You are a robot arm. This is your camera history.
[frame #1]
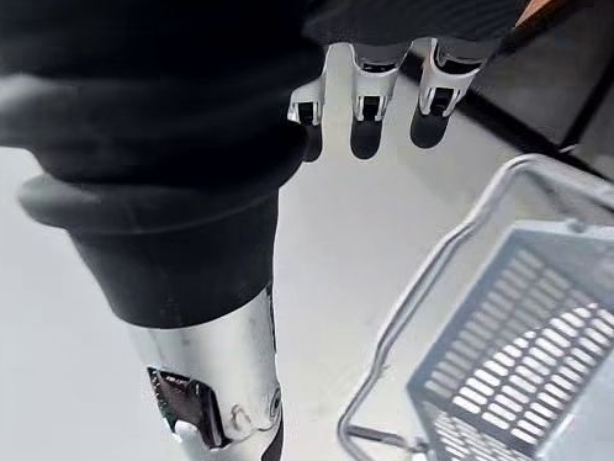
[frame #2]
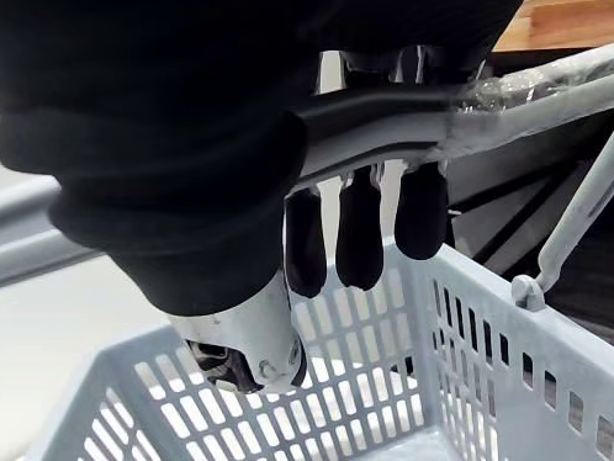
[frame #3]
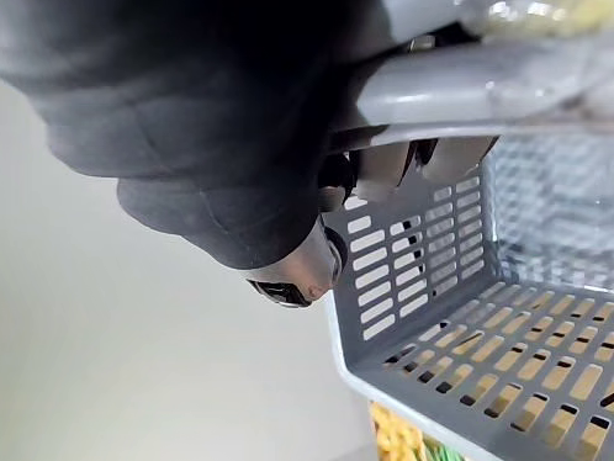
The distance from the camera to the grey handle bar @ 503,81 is 5.8 cm.
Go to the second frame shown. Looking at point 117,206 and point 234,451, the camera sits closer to point 117,206.
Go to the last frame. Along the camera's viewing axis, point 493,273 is 38.3 cm out.
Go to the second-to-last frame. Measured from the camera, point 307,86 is 6.4 cm away.
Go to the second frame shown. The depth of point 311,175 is 7.2 cm.
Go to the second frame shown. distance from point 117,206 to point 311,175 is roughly 3.4 cm
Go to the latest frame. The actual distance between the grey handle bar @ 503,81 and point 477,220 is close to 34.6 cm.
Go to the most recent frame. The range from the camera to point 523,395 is 23.7 cm.
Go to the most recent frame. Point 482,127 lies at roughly 6.6 cm from the camera.
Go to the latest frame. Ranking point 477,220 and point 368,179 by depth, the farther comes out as point 477,220.
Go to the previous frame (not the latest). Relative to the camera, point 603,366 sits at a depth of 15.1 cm.
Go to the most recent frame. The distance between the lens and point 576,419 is 21.4 cm.
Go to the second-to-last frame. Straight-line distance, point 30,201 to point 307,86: 5.6 cm.
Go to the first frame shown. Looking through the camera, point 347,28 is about 6.9 cm away.
